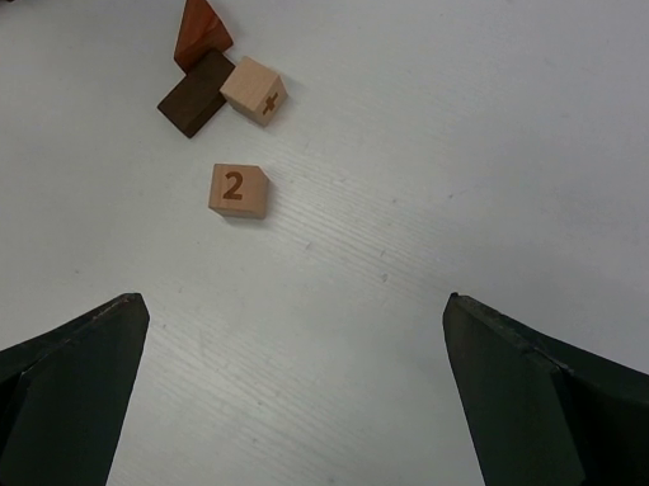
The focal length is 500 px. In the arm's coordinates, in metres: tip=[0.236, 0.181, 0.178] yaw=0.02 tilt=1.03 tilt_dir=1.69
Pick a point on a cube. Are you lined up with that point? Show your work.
Cube: pixel (254, 91)
Where the gripper would land if lowered vertically: (340, 312)
Offset right in the picture ~ -0.050 m
Offset up in the picture ~ 0.141 m
Picture right, in the arm's axes = (cos(yaw), sin(yaw)) = (cos(0.02), sin(0.02)) = (1.000, 0.020)
Picture up, in the arm's axes = (-sin(yaw), cos(yaw)) = (-0.020, 1.000)
Move = offset right * picture right + offset up * picture up = -0.050 * (1.000, 0.020) + 0.141 * (-0.020, 1.000) = (-0.053, 0.140) m
Target = tip + move = (0.236, 0.181) + (-0.053, 0.140) = (0.183, 0.321) m
Length of the move = sqrt((-0.053)**2 + 0.140**2) = 0.150 m
Lined up (within 0.02 m)? 0.150 >= 0.02, so no
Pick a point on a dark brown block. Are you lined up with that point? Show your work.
Dark brown block: pixel (192, 103)
Where the gripper would land if lowered vertically: (340, 312)
Offset right in the picture ~ -0.098 m
Offset up in the picture ~ 0.144 m
Picture right, in the arm's axes = (cos(yaw), sin(yaw)) = (cos(0.02), sin(0.02)) = (1.000, 0.020)
Picture up, in the arm's axes = (-sin(yaw), cos(yaw)) = (-0.020, 1.000)
Move = offset right * picture right + offset up * picture up = -0.098 * (1.000, 0.020) + 0.144 * (-0.020, 1.000) = (-0.101, 0.142) m
Target = tip + move = (0.236, 0.181) + (-0.101, 0.142) = (0.135, 0.323) m
Length of the move = sqrt((-0.101)**2 + 0.142**2) = 0.174 m
Lined up (within 0.02 m)? 0.174 >= 0.02, so no
